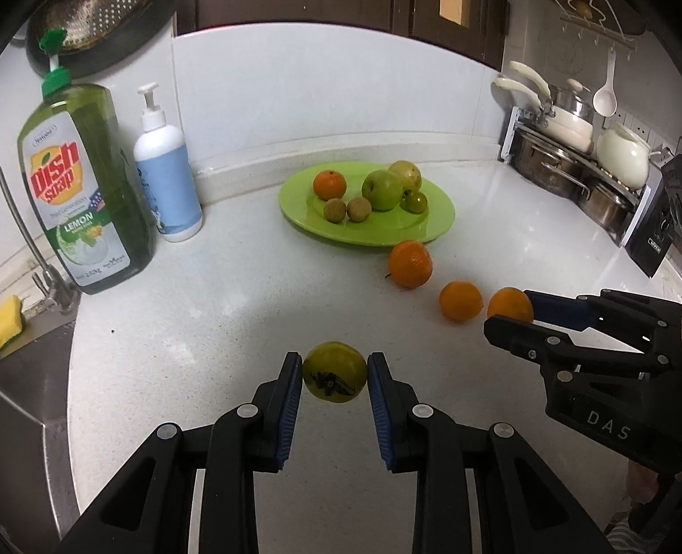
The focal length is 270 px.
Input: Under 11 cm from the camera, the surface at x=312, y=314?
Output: No.
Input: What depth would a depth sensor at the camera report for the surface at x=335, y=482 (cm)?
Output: It's about 12.6 cm away.
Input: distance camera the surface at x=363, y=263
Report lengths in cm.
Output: 26.3 cm.
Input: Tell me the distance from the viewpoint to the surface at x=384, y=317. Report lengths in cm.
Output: Roughly 21.8 cm.
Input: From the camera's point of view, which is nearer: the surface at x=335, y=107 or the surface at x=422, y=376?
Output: I'd say the surface at x=422, y=376.
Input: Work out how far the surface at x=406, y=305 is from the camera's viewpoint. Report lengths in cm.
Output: About 22.8 cm from the camera.
